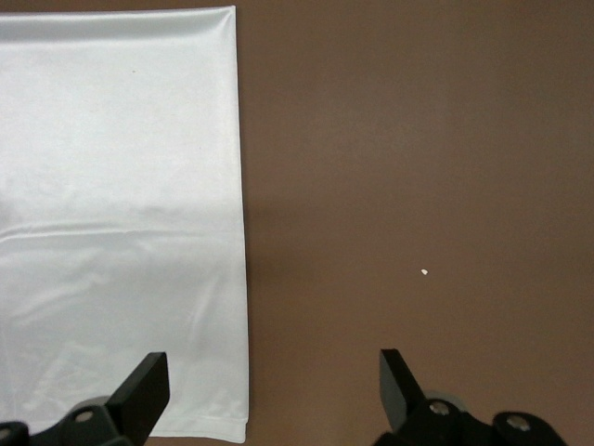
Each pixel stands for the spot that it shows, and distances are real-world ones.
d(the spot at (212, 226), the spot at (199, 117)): 17.0 centimeters.
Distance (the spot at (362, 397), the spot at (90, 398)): 48.0 centimeters.
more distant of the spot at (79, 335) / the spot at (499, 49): The spot at (79, 335).
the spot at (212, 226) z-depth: 57.8 centimeters.
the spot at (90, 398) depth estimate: 63.0 centimeters.
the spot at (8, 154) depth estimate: 56.3 centimeters.
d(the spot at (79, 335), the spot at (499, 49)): 81.8 centimeters.
